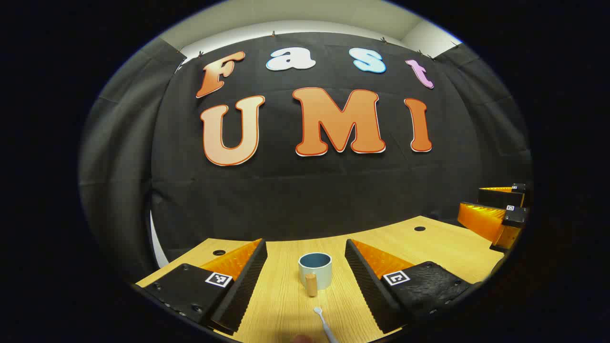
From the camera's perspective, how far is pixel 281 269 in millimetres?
430

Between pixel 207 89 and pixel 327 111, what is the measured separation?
2.203ft

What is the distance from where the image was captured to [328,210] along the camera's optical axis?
638 mm

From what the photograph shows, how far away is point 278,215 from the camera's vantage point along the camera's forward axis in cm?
63.7

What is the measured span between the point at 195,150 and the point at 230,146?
0.708 feet

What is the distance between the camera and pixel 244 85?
58.9 centimetres

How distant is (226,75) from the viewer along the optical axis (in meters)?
0.583

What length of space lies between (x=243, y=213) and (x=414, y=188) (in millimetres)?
843

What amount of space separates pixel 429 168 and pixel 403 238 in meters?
0.447

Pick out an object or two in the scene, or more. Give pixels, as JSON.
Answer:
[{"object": "desktop", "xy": [286, 295]}, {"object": "pale blue-lined cup", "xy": [315, 270]}, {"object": "white toothbrush", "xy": [326, 328]}]

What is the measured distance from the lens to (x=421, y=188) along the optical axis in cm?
62.4

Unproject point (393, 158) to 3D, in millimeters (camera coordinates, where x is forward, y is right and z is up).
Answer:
(608, 406, 81)

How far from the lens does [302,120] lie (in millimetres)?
608

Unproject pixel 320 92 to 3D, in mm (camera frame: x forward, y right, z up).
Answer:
(596, 71, 423)

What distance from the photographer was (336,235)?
25.44 inches
